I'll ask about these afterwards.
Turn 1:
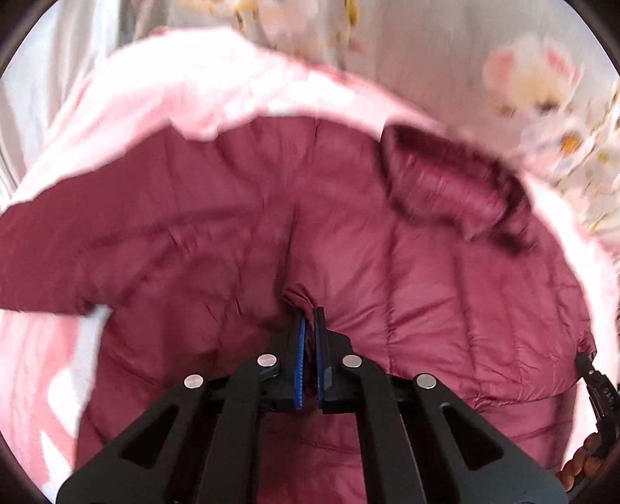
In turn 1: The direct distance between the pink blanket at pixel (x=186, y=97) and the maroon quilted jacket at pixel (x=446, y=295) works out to 14.4 inches.
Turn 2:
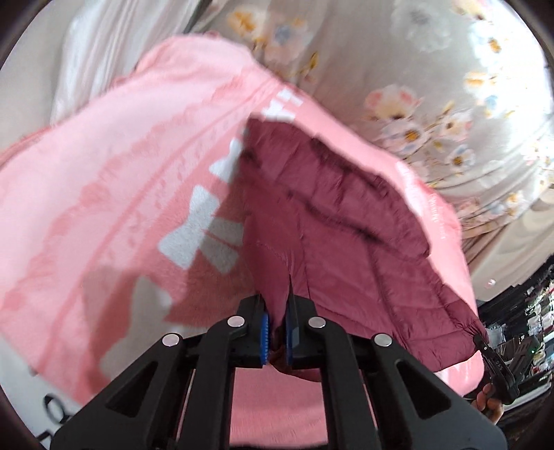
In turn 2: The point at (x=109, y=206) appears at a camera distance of 7.7 inches.
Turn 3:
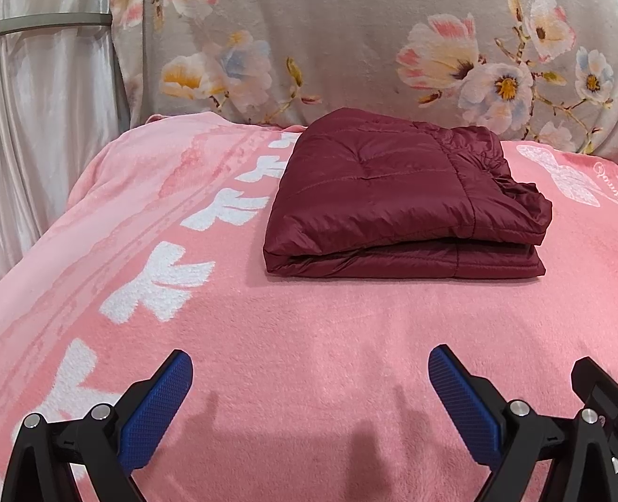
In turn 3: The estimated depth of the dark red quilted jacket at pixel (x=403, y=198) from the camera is 8.0 inches.
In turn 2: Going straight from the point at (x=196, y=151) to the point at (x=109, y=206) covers 6.6 inches.
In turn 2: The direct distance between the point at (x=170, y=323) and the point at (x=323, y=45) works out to 30.4 inches.
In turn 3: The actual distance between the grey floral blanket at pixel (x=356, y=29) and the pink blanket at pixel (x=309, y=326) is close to 21.8 inches.
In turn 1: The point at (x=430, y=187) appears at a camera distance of 9.0 inches.
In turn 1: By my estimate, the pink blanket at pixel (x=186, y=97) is 9.2 inches from the camera.
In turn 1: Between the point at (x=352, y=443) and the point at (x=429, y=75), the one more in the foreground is the point at (x=352, y=443).
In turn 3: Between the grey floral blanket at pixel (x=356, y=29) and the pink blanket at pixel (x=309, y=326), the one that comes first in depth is the pink blanket.
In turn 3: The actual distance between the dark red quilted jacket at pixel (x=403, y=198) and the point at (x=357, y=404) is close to 5.6 inches.
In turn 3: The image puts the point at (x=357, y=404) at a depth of 5.4 inches.
